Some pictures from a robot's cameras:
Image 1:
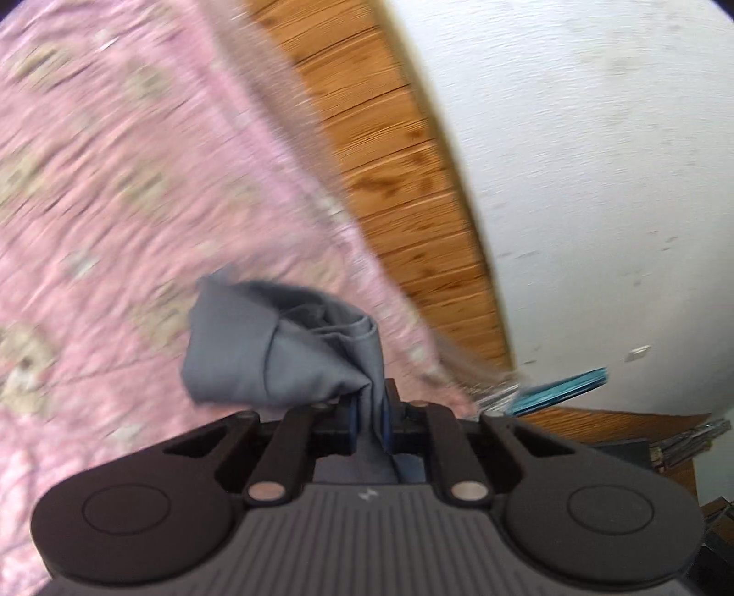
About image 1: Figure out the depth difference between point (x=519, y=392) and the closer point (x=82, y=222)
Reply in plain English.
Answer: The distance from the camera to point (x=519, y=392) exceeds that to point (x=82, y=222) by 83.2 cm.
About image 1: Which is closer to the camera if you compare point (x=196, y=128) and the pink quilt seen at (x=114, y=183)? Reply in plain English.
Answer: The nearer to the camera, of point (x=196, y=128) and the pink quilt seen at (x=114, y=183), is the pink quilt seen at (x=114, y=183).
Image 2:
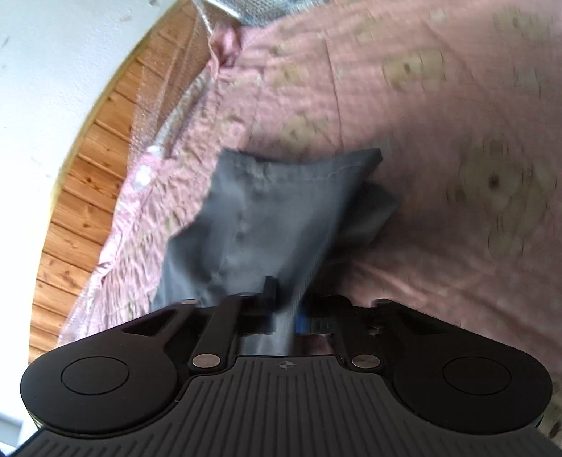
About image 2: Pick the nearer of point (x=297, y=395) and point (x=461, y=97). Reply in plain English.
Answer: Of point (x=297, y=395) and point (x=461, y=97), the camera is closer to point (x=297, y=395).
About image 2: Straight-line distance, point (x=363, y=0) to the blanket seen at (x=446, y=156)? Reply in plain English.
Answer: Measured point to point, point (x=363, y=0) and the blanket seen at (x=446, y=156) are 30.5 cm apart.
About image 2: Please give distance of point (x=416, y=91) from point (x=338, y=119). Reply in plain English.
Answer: Going straight from point (x=416, y=91) to point (x=338, y=119) covers 7.0 cm.
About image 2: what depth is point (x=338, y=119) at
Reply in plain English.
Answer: The camera's distance to point (x=338, y=119) comes out to 20.9 cm.
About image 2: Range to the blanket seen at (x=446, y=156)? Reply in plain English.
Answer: In camera coordinates, the blanket seen at (x=446, y=156) has a depth of 14.2 cm.
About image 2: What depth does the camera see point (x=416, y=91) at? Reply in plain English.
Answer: Point (x=416, y=91) sits 16.8 cm from the camera.
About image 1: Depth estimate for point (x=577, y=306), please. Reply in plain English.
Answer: From the lens, point (x=577, y=306) is about 70.9 cm away.
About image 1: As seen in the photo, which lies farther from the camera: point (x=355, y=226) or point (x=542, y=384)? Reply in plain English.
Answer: Between point (x=542, y=384) and point (x=355, y=226), the one that lies farther from the camera is point (x=542, y=384).
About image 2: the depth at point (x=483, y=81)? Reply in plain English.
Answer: The camera sees point (x=483, y=81) at a depth of 13.1 cm.
